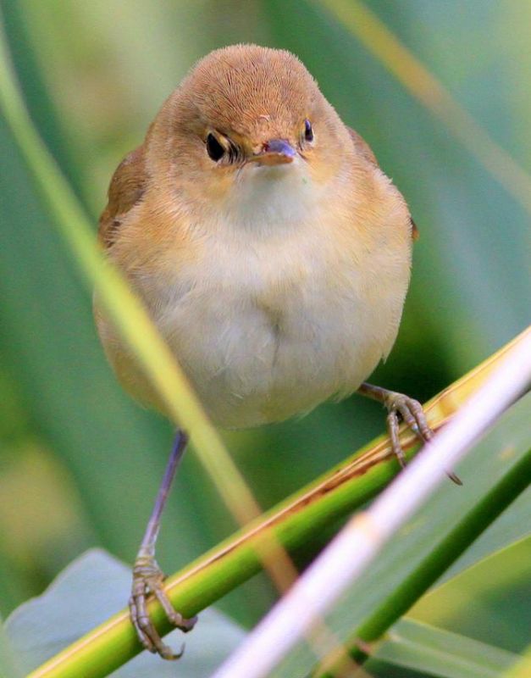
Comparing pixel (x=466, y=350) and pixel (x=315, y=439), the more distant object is pixel (x=315, y=439).
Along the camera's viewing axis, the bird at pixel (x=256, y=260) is 22.6 cm out.
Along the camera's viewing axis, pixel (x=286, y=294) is 22.7 cm out.
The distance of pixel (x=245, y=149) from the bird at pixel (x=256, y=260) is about 1.6 cm.
